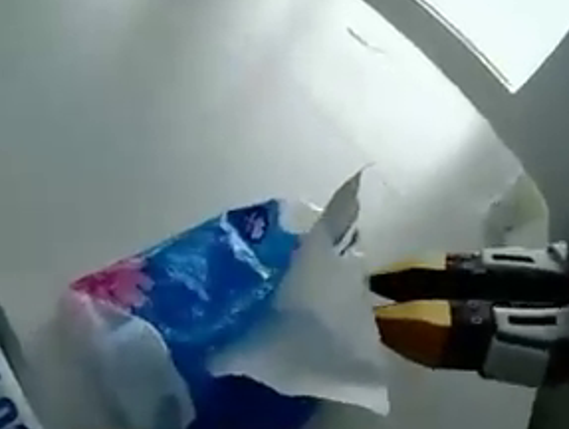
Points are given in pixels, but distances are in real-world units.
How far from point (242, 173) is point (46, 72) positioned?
0.148 meters

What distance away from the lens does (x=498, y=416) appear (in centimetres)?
27.9

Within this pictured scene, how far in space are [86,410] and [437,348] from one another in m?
0.144

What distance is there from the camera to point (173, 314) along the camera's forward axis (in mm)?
135

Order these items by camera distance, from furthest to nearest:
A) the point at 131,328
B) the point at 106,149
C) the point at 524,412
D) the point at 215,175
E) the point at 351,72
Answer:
the point at 351,72
the point at 524,412
the point at 215,175
the point at 106,149
the point at 131,328

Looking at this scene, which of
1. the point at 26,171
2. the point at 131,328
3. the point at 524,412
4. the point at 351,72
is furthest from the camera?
the point at 351,72

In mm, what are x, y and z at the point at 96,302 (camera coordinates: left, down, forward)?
(68, 32, 139)

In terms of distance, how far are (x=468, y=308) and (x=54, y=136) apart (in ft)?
0.750

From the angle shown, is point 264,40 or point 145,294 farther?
point 264,40

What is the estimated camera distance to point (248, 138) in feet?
0.987

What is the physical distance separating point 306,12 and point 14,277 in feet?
1.999

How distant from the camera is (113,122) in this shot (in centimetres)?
23.7

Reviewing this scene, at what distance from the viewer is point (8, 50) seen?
0.745 feet

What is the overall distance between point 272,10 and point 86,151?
420mm

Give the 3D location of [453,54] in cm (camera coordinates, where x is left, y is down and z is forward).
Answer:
(-84.0, -75.4, 180.3)

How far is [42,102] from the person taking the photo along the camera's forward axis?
216 mm

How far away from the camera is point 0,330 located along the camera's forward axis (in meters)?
0.123

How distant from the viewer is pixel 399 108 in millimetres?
553

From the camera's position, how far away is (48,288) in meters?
0.149

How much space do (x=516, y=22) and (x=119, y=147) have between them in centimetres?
201.3

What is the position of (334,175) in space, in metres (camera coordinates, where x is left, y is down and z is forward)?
(-0.040, -0.031, 0.334)

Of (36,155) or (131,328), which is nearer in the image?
(131,328)

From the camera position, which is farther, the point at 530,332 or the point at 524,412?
the point at 524,412
